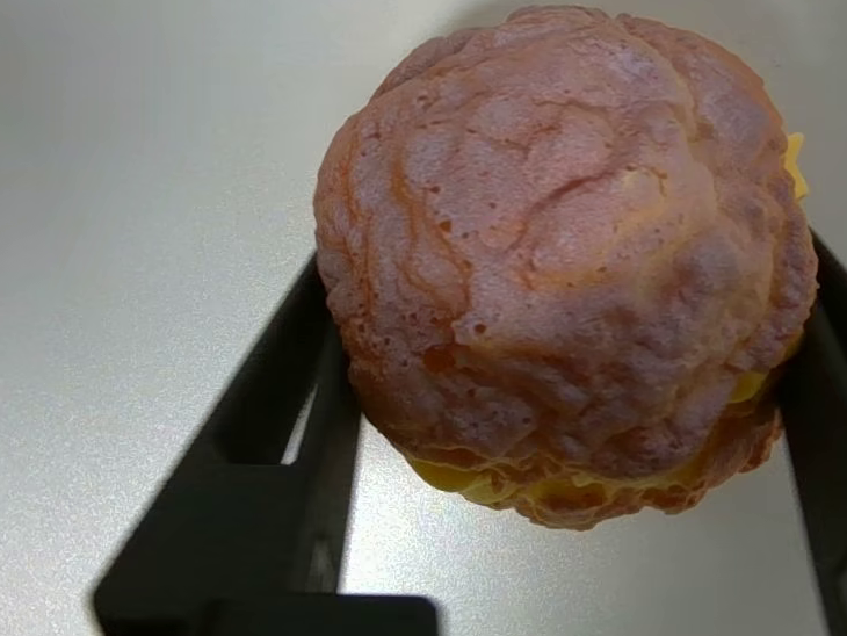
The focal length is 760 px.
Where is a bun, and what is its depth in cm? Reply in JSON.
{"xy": [565, 235], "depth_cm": 8.1}
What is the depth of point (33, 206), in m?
0.138
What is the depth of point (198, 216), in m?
0.138
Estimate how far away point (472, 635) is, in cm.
14.7
